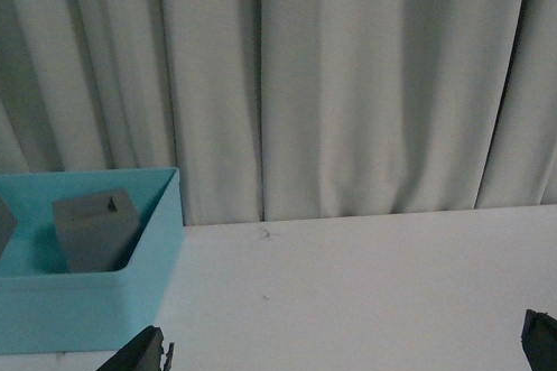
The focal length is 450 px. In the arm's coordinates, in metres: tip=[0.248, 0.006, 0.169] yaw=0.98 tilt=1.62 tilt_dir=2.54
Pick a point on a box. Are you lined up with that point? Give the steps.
Box: at (44, 304)
Where the gripper would land if it went straight down: below the image
Gap right in the image ≈ -0.241 m
Gap up in the image ≈ 0.253 m
Image right, in the arm's axes = (cos(yaw), sin(yaw)) = (cos(0.98), sin(0.98)) = (0.557, 0.830)
Image up, in the arm's axes = (-sin(yaw), cos(yaw)) = (-0.830, 0.557)
Move = gap right · image right + gap up · image up = -0.241 · (0.557, 0.830) + 0.253 · (-0.830, 0.557) = (-0.344, -0.059) m
Target = tip + move = (0.248, 0.006) + (-0.344, -0.059) = (-0.096, -0.053) m
Distance to move = √((-0.344)² + (-0.059)²) = 0.349 m
Lined up (within 0.02 m)? 0.349 ≥ 0.02, so no
